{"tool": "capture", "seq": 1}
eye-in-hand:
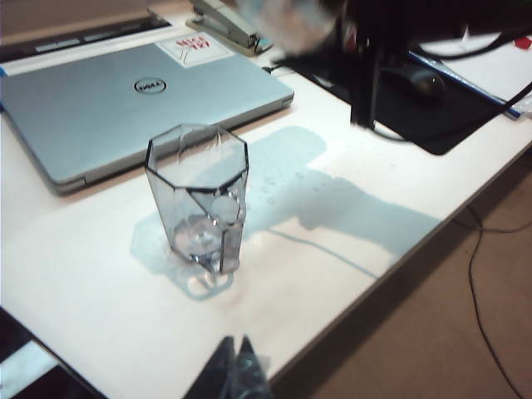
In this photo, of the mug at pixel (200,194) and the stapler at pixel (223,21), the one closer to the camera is the mug.
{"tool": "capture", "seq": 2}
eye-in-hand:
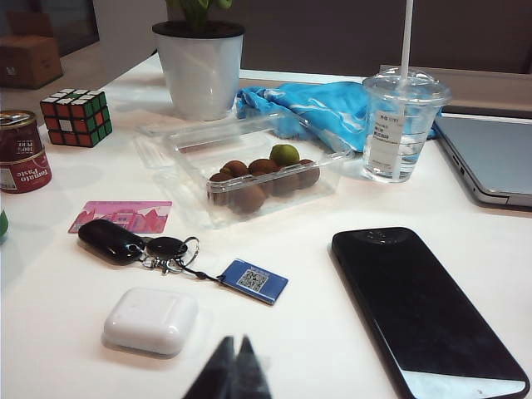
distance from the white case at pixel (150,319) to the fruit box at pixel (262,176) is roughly 6.0 inches
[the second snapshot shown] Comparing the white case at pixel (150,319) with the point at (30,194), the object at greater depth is the point at (30,194).
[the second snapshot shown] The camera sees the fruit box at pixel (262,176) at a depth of 13.3 inches.
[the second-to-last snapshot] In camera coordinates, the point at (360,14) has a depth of 10.5 inches.
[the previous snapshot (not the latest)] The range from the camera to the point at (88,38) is 24.5 inches.
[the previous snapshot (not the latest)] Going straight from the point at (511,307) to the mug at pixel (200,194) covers 51.3 inches.
